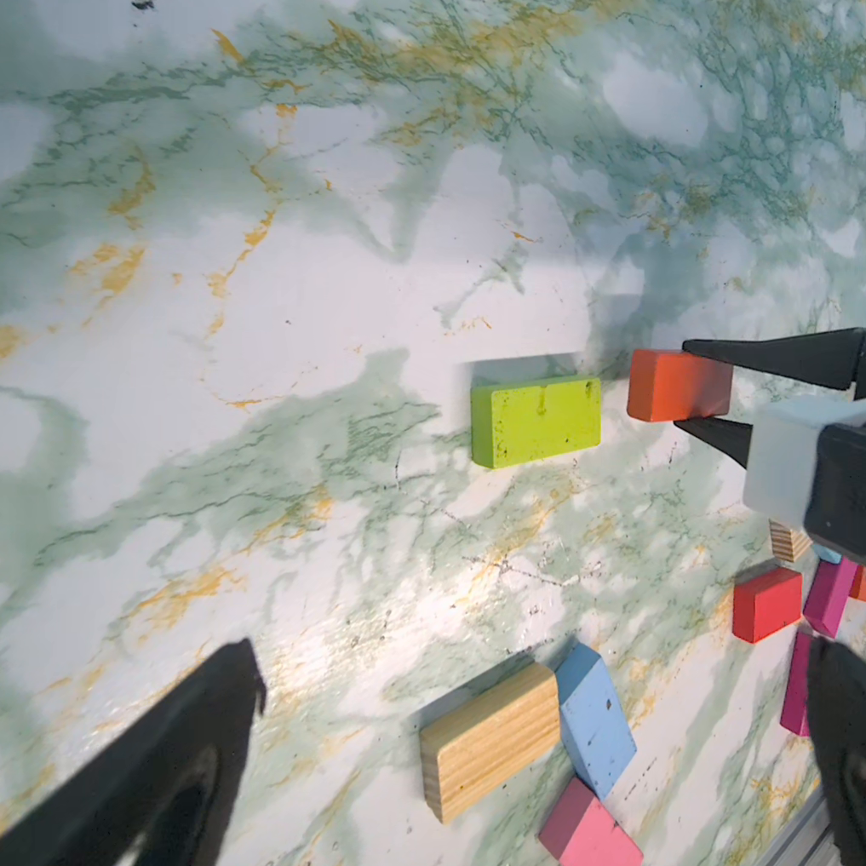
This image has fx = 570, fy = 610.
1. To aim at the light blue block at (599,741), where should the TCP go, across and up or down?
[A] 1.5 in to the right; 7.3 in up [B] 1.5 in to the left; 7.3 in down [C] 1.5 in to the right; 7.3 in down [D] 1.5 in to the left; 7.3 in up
[C] 1.5 in to the right; 7.3 in down
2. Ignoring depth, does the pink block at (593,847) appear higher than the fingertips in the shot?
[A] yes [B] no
[B] no
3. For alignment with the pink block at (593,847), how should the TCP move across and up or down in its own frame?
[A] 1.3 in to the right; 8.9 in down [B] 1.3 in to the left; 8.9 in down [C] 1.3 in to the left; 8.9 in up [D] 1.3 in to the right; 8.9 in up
[A] 1.3 in to the right; 8.9 in down
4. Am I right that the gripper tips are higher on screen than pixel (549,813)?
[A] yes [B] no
[A] yes
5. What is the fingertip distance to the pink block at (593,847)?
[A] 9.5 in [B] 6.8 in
[A] 9.5 in
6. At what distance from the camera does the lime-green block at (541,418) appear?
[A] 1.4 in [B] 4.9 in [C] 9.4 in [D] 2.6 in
[C] 9.4 in
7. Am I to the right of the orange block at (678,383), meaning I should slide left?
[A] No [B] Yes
[A] No
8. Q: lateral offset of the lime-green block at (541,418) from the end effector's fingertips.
0.4 in to the right
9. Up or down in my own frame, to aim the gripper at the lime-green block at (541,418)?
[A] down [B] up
[A] down
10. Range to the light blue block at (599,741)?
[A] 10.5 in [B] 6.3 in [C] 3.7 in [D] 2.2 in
[A] 10.5 in
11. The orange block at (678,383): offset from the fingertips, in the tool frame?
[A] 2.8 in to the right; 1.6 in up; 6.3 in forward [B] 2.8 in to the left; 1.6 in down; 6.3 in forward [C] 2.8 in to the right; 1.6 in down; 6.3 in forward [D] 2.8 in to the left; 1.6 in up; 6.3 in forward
[C] 2.8 in to the right; 1.6 in down; 6.3 in forward
